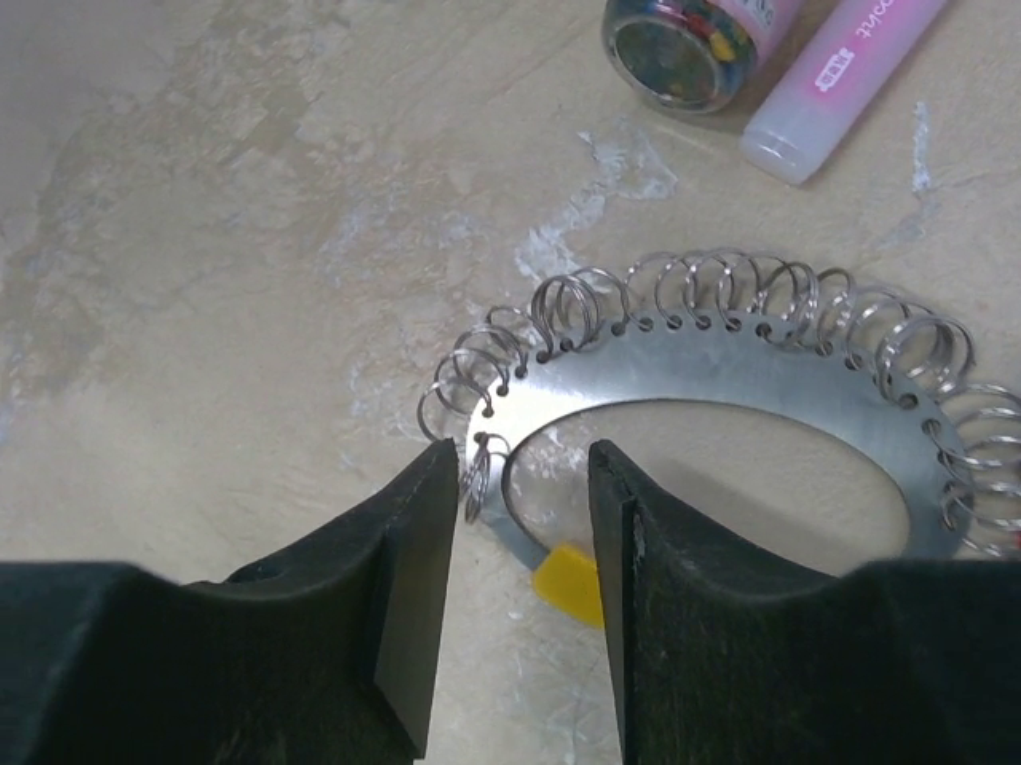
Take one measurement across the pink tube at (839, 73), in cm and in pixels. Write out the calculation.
Real span ≈ 2.2 cm
Edges: (807, 48), (871, 98)
Apparent span = √((871 - 807)² + (98 - 48)²) = 81 px
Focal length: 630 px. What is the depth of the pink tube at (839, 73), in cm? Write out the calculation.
Distance = focal length · real span / apparent span = 630 · 2.2 / 81 = 17.1 cm
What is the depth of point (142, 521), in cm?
23.5
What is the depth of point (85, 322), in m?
0.261
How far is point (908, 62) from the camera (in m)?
0.176
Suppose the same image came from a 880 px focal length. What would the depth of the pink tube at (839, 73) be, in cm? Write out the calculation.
Distance = focal length · real span / apparent span = 880 · 2.2 / 81 = 23.9 cm
